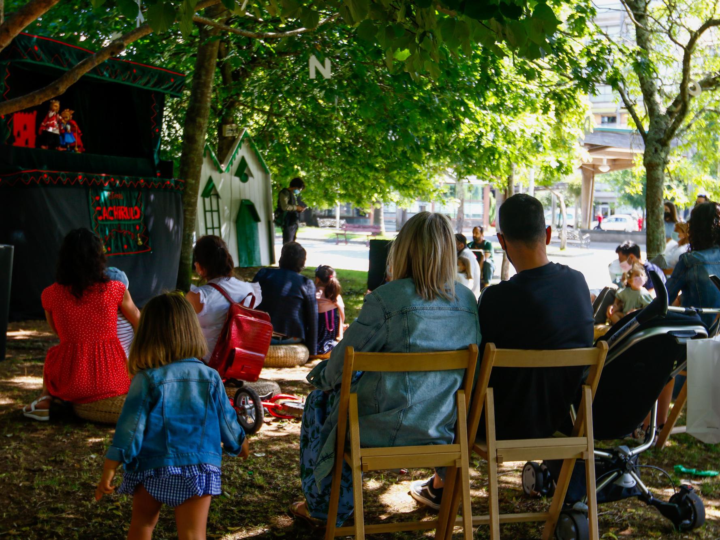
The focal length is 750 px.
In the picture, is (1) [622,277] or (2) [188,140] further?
(2) [188,140]

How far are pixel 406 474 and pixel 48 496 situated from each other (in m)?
1.95

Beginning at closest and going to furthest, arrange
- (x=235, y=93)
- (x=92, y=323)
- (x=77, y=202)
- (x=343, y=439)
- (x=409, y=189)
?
(x=343, y=439), (x=92, y=323), (x=77, y=202), (x=235, y=93), (x=409, y=189)

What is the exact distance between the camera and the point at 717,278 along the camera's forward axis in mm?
3786

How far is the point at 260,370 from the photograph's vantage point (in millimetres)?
5230

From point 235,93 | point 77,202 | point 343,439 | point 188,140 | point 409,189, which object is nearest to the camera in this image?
point 343,439

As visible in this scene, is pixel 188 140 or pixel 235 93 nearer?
pixel 188 140

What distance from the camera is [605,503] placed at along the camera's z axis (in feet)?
12.8

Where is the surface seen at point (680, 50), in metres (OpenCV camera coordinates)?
(7.09, -4.86, 16.63)

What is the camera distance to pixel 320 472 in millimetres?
3131

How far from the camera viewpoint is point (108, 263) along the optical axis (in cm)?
930

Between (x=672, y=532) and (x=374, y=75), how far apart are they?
25.1ft

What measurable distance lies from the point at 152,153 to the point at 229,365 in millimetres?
6295

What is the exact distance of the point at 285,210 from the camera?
45.8ft

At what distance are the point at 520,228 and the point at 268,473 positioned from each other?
84.0 inches

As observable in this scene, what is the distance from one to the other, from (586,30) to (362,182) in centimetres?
555

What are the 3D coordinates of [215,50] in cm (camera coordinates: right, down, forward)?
(-199, -303, 1033)

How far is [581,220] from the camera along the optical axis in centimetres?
2777

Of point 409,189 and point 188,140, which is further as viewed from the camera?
point 409,189

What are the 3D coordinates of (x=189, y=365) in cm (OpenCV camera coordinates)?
(-64, 36, 283)

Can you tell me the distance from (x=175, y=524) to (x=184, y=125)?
8.94 meters

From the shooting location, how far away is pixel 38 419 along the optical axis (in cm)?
514

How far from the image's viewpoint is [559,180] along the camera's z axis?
15.3 meters
